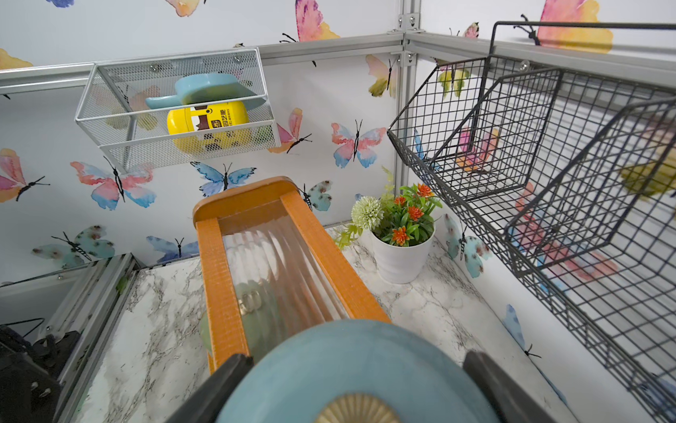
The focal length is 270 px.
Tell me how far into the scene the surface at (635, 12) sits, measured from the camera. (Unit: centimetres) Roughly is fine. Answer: 23 cm.
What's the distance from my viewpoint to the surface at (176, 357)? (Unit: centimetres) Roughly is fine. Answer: 47 cm.
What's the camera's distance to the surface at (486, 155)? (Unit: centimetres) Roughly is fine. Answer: 41 cm.
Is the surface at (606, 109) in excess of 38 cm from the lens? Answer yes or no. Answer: No.
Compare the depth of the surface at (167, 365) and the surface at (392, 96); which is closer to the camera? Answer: The surface at (167, 365).
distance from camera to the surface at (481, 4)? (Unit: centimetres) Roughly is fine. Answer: 39 cm.
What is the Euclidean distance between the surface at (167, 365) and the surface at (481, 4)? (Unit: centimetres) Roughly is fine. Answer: 73 cm.
